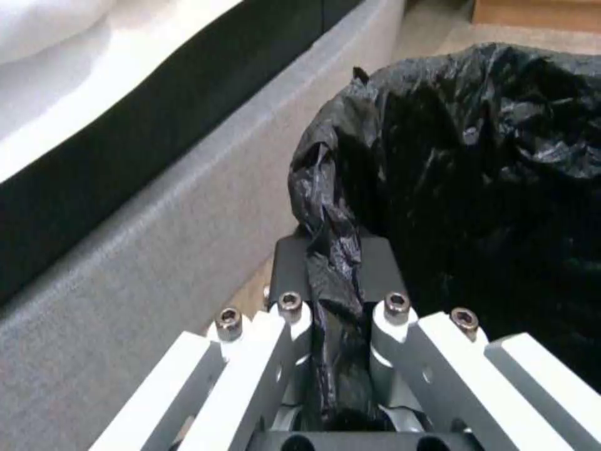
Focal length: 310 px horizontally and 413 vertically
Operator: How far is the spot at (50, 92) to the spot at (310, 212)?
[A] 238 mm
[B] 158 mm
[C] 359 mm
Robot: B
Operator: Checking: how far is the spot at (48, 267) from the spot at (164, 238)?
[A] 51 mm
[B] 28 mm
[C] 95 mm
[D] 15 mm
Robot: C
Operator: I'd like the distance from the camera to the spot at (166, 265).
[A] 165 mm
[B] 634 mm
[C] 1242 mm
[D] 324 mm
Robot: D
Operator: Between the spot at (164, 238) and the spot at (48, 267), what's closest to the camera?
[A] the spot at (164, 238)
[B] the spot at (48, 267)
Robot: B
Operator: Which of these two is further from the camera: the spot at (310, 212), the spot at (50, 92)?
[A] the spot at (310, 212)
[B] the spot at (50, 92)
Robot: B
